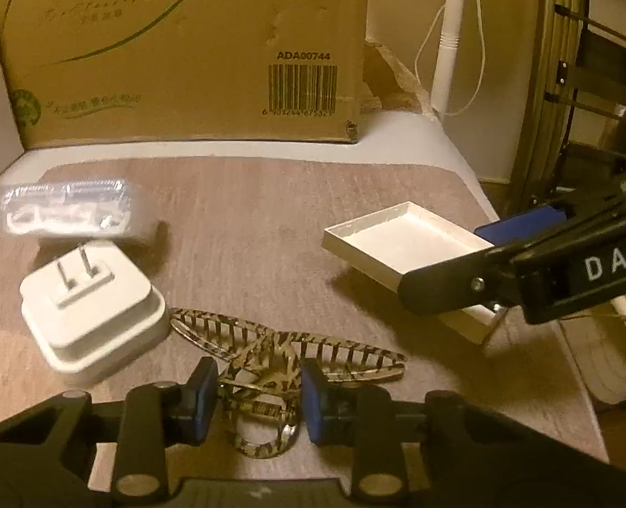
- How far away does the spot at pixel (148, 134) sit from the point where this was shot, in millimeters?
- 325 millimeters
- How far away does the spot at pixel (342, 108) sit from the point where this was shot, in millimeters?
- 324 millimeters
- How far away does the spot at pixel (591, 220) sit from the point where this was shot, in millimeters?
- 116 millimeters
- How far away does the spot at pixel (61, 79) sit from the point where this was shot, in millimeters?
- 281 millimeters
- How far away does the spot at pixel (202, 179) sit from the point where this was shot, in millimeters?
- 288 millimeters
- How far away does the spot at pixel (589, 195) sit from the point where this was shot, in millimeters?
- 176 millimeters
